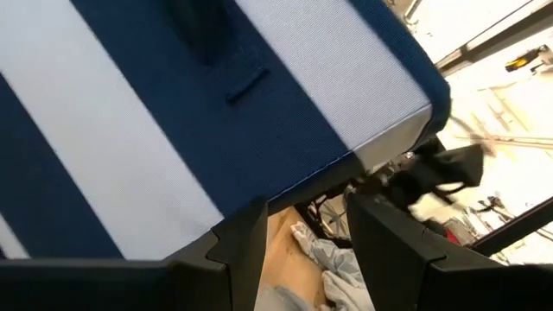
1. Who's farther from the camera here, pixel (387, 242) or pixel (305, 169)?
pixel (305, 169)
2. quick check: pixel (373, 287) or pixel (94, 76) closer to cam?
pixel (373, 287)
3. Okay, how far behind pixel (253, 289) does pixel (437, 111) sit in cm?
2.3 centimetres
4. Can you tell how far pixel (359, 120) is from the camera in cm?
10.9 centimetres
